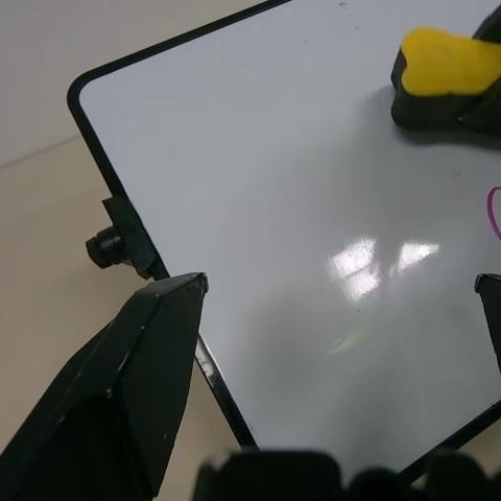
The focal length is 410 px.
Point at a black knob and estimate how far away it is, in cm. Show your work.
Location: (111, 246)
Edge pixels: (92, 259), (121, 239)
Apparent size = √((121 − 92)² + (259 − 239)²) = 35 px
True size ≈ 1.3 cm
Distance from the camera = focal length × true size ÷ apparent size = 410 × 1.3 ÷ 35 = 15.2 cm
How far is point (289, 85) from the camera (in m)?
0.18
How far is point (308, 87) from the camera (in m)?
0.18
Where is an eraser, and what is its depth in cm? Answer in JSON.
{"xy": [450, 68], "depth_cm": 15.0}
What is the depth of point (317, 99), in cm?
18.0
